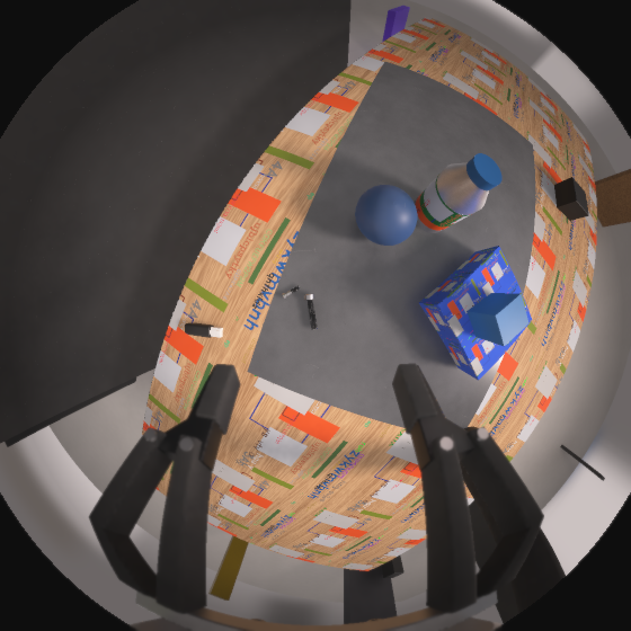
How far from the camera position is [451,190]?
5.93 inches

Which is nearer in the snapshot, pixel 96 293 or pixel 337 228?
pixel 337 228

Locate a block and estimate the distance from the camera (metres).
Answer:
[498, 318], 0.152 metres

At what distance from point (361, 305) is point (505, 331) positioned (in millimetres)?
161

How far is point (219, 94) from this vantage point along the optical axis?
30.2cm

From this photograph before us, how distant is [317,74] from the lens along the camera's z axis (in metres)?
0.49

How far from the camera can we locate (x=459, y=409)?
0.26 m

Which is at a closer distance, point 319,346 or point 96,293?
point 319,346

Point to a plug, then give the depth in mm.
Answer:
(203, 330), 258 mm

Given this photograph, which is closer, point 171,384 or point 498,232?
point 498,232

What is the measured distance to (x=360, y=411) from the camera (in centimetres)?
27.1

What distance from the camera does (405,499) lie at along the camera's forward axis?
0.28m

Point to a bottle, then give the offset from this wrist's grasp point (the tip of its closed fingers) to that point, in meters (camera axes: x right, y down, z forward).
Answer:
(456,193), offset (0.122, -0.130, 0.060)

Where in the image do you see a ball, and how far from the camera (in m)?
(385, 214), 0.185 m

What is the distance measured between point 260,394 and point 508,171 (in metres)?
0.53

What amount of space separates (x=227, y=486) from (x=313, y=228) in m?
0.44

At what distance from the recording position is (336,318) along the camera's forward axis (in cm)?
26.1

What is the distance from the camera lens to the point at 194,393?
11.20 inches

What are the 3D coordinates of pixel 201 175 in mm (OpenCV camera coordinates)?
(-303, -372, 461)

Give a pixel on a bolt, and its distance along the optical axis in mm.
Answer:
(311, 310), 253 mm

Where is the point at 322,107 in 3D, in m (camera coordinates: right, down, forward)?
(0.011, -0.308, 0.232)

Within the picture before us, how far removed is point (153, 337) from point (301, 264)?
691 mm

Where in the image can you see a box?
(464, 296)
